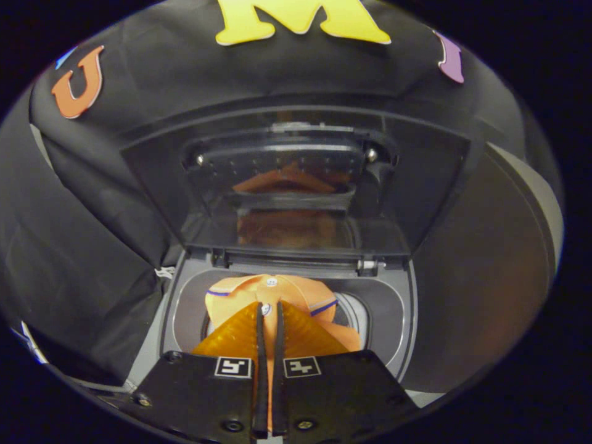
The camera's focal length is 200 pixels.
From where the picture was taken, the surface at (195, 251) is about 263 millimeters away.
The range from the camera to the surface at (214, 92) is 318 millimeters.
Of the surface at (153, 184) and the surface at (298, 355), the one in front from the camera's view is the surface at (298, 355).
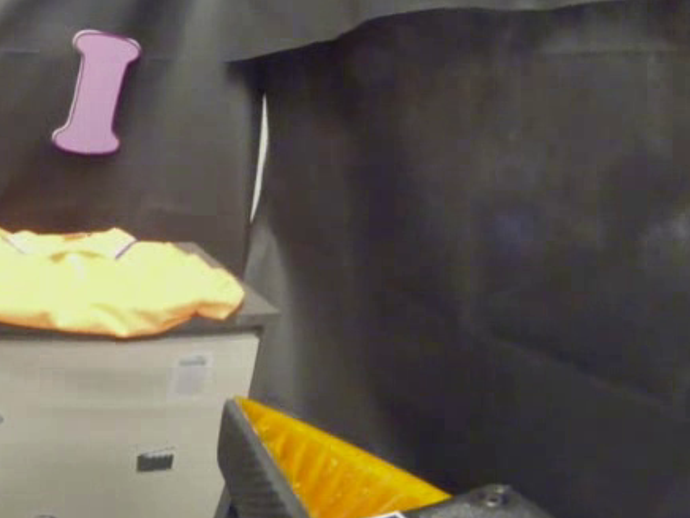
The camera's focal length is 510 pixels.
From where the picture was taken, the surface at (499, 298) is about 657 millimeters away.
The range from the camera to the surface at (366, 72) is 780 millimeters.
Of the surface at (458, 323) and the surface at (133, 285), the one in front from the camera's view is the surface at (133, 285).
